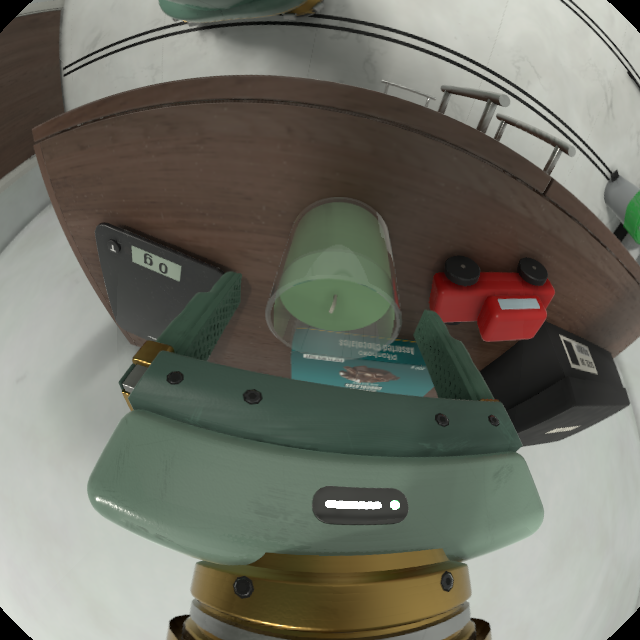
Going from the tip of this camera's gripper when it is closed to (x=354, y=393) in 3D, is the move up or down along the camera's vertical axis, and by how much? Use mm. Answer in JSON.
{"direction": "down", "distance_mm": 28}

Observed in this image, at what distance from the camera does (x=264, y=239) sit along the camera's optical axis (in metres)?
0.212

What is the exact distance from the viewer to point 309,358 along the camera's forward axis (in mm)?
294

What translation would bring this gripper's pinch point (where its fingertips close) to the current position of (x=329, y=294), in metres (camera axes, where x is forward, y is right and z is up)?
(0.013, -0.002, 0.008)

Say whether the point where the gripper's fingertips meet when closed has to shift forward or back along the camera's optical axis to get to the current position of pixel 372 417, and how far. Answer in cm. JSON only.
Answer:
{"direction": "back", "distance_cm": 9.2}

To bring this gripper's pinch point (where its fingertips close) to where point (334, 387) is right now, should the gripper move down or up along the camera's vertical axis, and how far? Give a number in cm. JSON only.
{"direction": "down", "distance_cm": 2.6}

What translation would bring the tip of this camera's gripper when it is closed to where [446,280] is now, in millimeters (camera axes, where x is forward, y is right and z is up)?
(45, 98, 24)

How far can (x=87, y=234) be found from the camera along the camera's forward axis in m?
0.208

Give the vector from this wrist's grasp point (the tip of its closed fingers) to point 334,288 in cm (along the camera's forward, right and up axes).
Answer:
(0.8, 0.1, 1.1)

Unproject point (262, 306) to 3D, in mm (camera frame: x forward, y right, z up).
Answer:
(284, -64, 15)

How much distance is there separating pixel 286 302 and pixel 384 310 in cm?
6.6

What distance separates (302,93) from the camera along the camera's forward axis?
0.117 metres

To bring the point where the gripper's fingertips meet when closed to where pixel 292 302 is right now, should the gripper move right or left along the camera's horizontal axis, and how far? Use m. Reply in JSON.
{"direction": "left", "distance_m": 0.027}

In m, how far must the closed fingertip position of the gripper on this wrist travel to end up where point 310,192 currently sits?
0.089

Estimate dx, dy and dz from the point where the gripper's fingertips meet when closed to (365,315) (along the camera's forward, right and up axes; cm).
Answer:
(2.5, 2.4, -0.6)

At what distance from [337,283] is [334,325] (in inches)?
1.66

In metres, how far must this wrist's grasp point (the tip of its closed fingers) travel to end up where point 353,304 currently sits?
0.023

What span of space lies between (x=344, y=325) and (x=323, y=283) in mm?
43

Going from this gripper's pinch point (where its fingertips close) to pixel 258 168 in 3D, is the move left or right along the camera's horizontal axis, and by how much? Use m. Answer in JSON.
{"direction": "left", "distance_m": 0.052}

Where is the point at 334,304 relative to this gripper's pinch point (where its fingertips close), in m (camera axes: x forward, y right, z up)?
(0.008, 0.001, 0.001)
